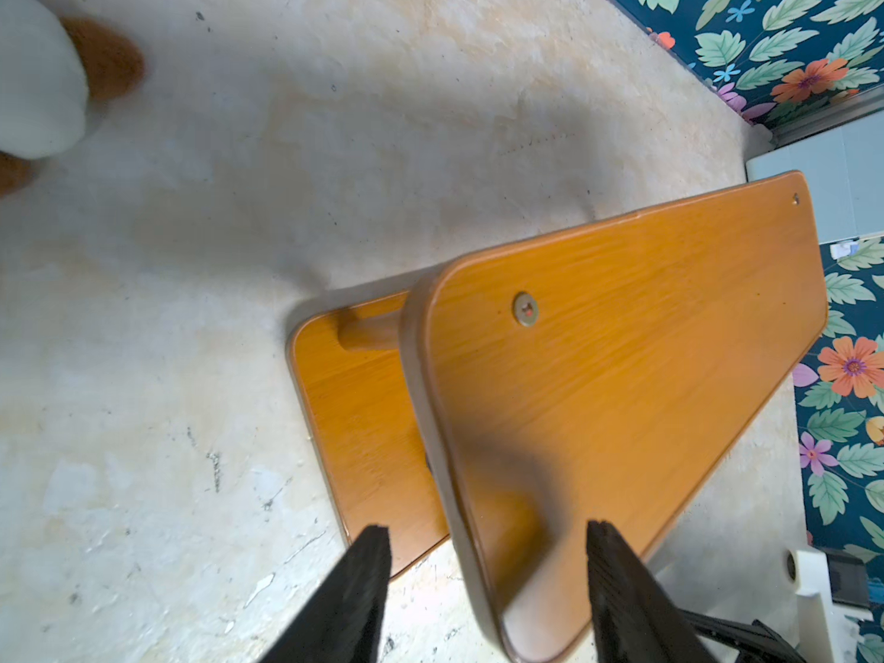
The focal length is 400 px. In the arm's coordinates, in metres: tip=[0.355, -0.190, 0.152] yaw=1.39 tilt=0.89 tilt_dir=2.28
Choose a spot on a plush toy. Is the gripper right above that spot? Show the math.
Plush toy: at (30, 65)
Spot straight below the gripper: (495, 541)
Error right in the image ≈ -0.114 m
Error up in the image ≈ 0.136 m
Image right, in the arm's axes = (cos(yaw), sin(yaw)) = (cos(1.39), sin(1.39)) = (0.180, 0.984)
Image up, in the arm's axes = (-sin(yaw), cos(yaw)) = (-0.984, 0.180)
Move = error right × image right + error up × image up = -0.114 × (0.180, 0.984) + 0.136 × (-0.984, 0.180) = (-0.154, -0.088) m
Goal = tip + move = (0.355, -0.190) + (-0.154, -0.088) = (0.201, -0.278) m
Distance to move = √((-0.154)² + (-0.088)²) = 0.177 m
Lined up (within 0.02 m)? 0.177 ≥ 0.02, so no
